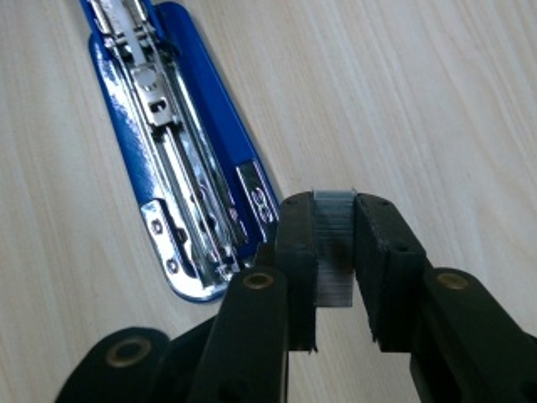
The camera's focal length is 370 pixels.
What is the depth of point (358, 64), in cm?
18.2
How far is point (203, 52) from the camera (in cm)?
16.9
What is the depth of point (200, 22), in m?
0.180
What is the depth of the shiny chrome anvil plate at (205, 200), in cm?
16.2
